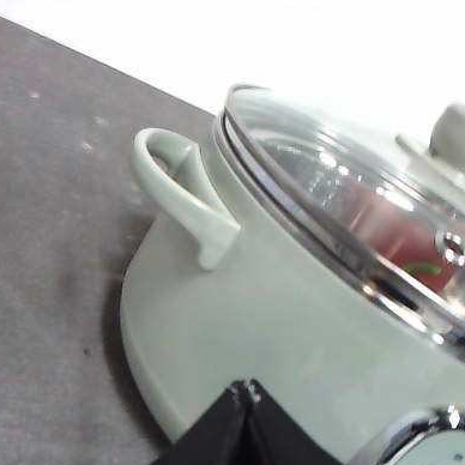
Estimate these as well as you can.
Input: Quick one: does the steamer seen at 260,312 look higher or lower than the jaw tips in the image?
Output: Higher
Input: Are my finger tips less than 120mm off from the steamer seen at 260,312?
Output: Yes
